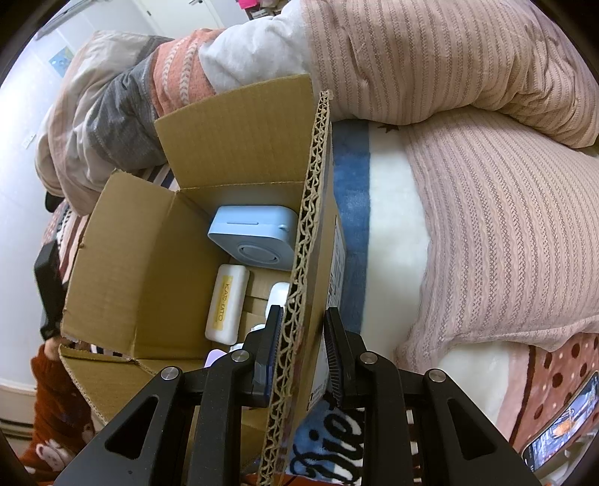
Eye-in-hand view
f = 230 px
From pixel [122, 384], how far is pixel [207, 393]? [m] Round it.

0.11m.

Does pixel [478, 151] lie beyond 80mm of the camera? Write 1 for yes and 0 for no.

1

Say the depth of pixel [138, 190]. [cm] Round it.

16cm.

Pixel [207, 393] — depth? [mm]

57mm.

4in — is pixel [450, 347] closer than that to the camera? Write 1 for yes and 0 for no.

0

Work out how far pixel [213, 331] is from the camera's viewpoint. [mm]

220mm.

